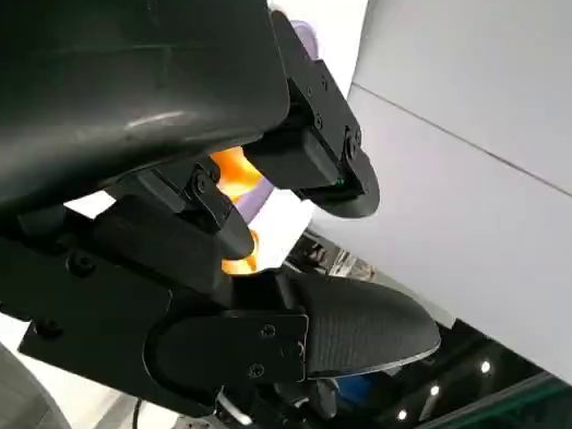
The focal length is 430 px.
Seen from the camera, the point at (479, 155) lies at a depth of 20.3 inches.
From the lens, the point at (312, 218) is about 28.5 inches away.
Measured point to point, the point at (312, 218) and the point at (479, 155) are 11.5 inches apart.
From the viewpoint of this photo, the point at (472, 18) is 17.3 inches away.
